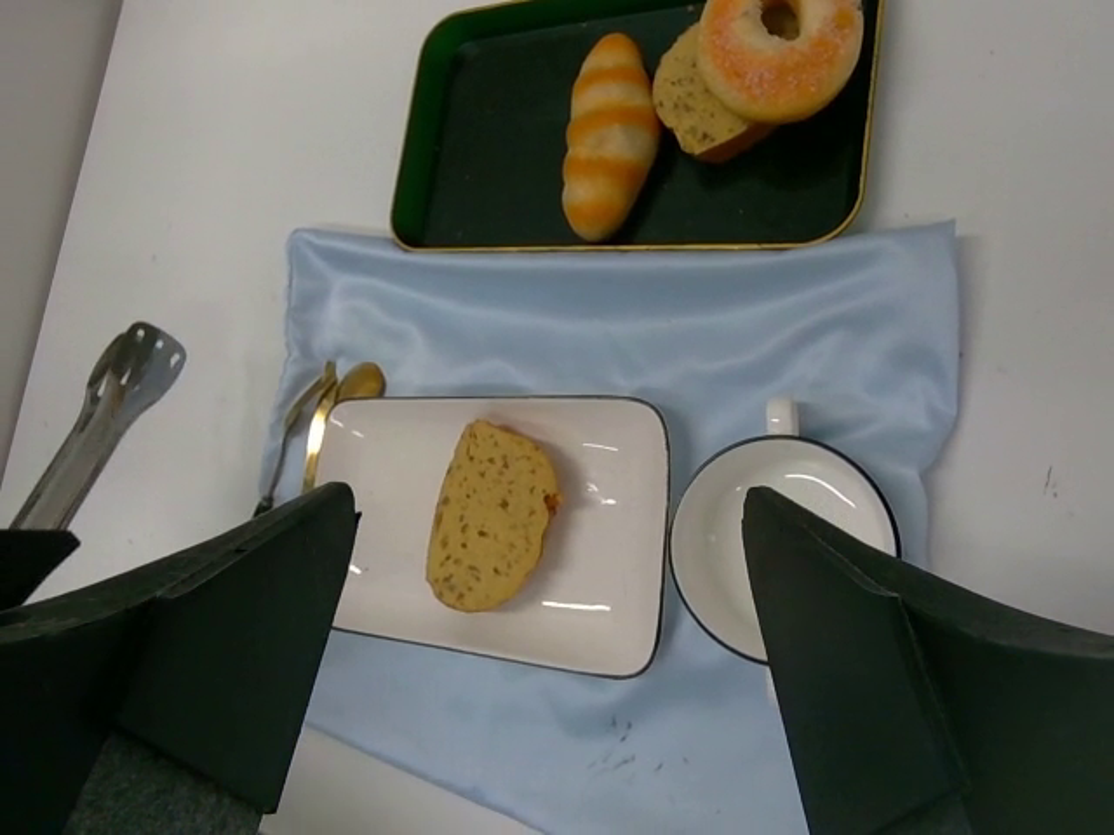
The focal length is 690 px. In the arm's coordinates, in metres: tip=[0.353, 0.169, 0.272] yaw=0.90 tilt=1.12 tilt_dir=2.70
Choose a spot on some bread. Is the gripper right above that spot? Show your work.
Bread: pixel (500, 494)
Where the gripper would land: (761, 529)
Gap right in the image ≈ -0.144 m
Gap up in the image ≈ 0.021 m
Image right, in the arm's axes = (cos(yaw), sin(yaw)) = (cos(0.90), sin(0.90)) = (0.622, 0.783)
Image up, in the arm's axes = (-sin(yaw), cos(yaw)) = (-0.783, 0.622)
Move = gap right × image right + gap up × image up = -0.144 × (0.622, 0.783) + 0.021 × (-0.783, 0.622) = (-0.106, -0.100) m
Target = tip + move = (0.353, 0.169) + (-0.106, -0.100) = (0.247, 0.069) m
Length of the move = √((-0.106)² + (-0.100)²) = 0.146 m
Lined up (within 0.02 m)? 0.146 ≥ 0.02, so no
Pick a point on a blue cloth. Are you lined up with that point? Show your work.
Blue cloth: pixel (845, 326)
Where the gripper would land: (761, 529)
Gap right in the image ≈ 0.051 m
Gap up in the image ≈ 0.103 m
Image right, in the arm's axes = (cos(yaw), sin(yaw)) = (cos(0.90), sin(0.90)) = (0.622, 0.783)
Image up, in the arm's axes = (-sin(yaw), cos(yaw)) = (-0.783, 0.622)
Move = gap right × image right + gap up × image up = 0.051 × (0.622, 0.783) + 0.103 × (-0.783, 0.622) = (-0.049, 0.104) m
Target = tip + move = (0.353, 0.169) + (-0.049, 0.104) = (0.304, 0.273) m
Length of the move = √((-0.049)² + 0.104²) = 0.115 m
Lined up (within 0.02 m)? 0.115 ≥ 0.02, so no
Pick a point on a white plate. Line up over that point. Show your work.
White plate: pixel (585, 616)
Where the gripper would land: (761, 529)
Gap right in the image ≈ -0.096 m
Gap up in the image ≈ -0.048 m
Image right, in the arm's axes = (cos(yaw), sin(yaw)) = (cos(0.90), sin(0.90)) = (0.622, 0.783)
Image up, in the arm's axes = (-sin(yaw), cos(yaw)) = (-0.783, 0.622)
Move = gap right × image right + gap up × image up = -0.096 × (0.622, 0.783) + (-0.048) × (-0.783, 0.622) = (-0.022, -0.105) m
Target = tip + move = (0.353, 0.169) + (-0.022, -0.105) = (0.331, 0.064) m
Length of the move = √((-0.022)² + (-0.105)²) = 0.107 m
Lined up before moving (within 0.02 m)? 0.107 ≥ 0.02, so no
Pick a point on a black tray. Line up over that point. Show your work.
Black tray: pixel (477, 187)
Where the gripper would land: (761, 529)
Gap right in the image ≈ -0.184 m
Gap up in the image ≈ 0.240 m
Image right, in the arm's axes = (cos(yaw), sin(yaw)) = (cos(0.90), sin(0.90)) = (0.622, 0.783)
Image up, in the arm's axes = (-sin(yaw), cos(yaw)) = (-0.783, 0.622)
Move = gap right × image right + gap up × image up = -0.184 × (0.622, 0.783) + 0.240 × (-0.783, 0.622) = (-0.302, 0.005) m
Target = tip + move = (0.353, 0.169) + (-0.302, 0.005) = (0.051, 0.174) m
Length of the move = √((-0.302)² + 0.005²) = 0.302 m
Lined up before moving (within 0.02 m)? 0.302 ≥ 0.02, so no
